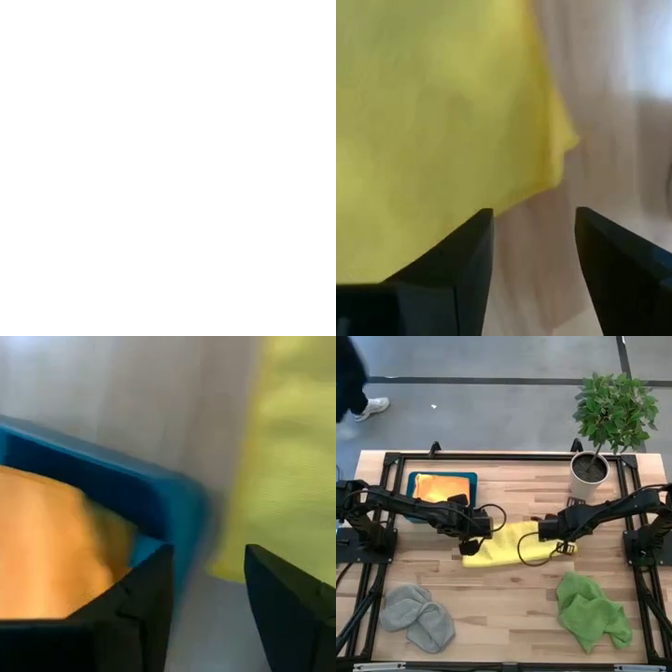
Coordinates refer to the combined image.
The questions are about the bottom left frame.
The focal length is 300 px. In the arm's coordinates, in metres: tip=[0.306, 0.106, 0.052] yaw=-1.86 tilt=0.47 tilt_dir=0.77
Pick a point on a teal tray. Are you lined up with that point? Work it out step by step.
Teal tray: at (73, 466)
Going straight down, the gripper lands at: (251, 529)
Offset right in the picture: about -0.106 m
Offset up in the picture: about 0.034 m
Picture right, in the arm's axes = (cos(yaw), sin(yaw)) = (cos(-1.86), sin(-1.86)) = (-0.285, -0.958)
Picture up, in the arm's axes = (-sin(yaw), cos(yaw)) = (0.958, -0.285)
Move = offset right * picture right + offset up * picture up = -0.106 * (-0.285, -0.958) + 0.034 * (0.958, -0.285) = (0.063, 0.092) m
New position = tip + move = (0.306, 0.106) + (0.063, 0.092) = (0.369, 0.198) m
Distance to move = sqrt(0.063^2 + 0.092^2) = 0.112 m
Lined up (within 0.02 m)? 0.112 >= 0.02, so no
